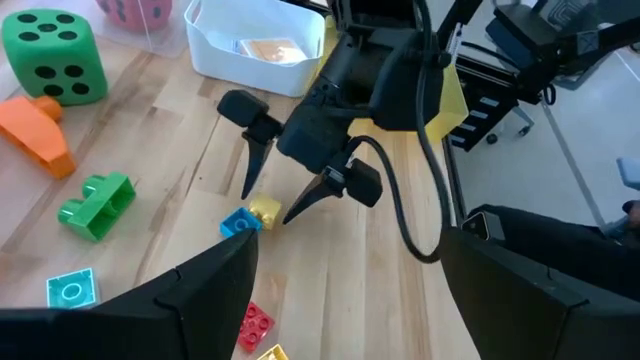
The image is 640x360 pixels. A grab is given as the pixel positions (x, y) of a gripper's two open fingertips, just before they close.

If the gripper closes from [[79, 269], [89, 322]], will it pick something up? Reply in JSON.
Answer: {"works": true}

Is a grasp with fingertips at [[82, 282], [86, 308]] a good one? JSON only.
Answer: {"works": false, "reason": "too_narrow"}

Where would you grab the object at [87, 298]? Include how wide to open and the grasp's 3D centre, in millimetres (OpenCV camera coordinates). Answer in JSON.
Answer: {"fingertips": [[45, 323], [111, 270]], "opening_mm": 58, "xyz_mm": [-213, 99, 283]}

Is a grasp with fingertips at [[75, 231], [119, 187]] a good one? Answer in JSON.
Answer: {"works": false, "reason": "too_narrow"}

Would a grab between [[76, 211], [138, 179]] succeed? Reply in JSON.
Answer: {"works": false, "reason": "finger_hits_object"}

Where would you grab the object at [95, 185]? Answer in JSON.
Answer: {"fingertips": [[70, 197], [126, 218]]}

